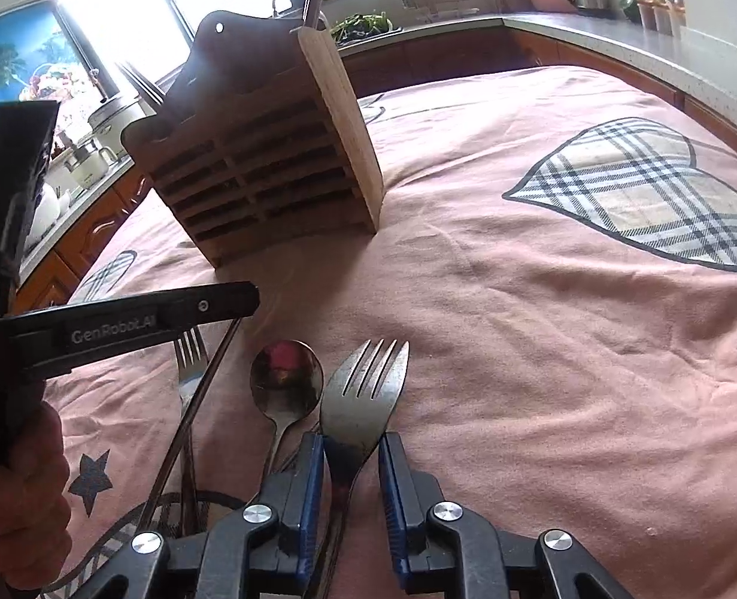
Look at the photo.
<question>Need to know the nearer one: the chopstick at (196,398) or pixel (267,232). Answer in JSON.</question>
<answer>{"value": "chopstick at (196,398)"}</answer>
<question>Work out how much farther pixel (111,75) lies from the camera than pixel (240,365) does. (in cm) Answer in JSON.</question>
<answer>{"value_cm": 145.2}</answer>
<question>How far is pixel (111,75) away from the chopstick at (196,398) (cm)? Answer in JSON.</question>
<answer>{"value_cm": 265.0}</answer>
<question>Tell me the distance between the camera and pixel (348,168). (in cm) Answer in JSON.</question>
<answer>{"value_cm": 21.0}</answer>
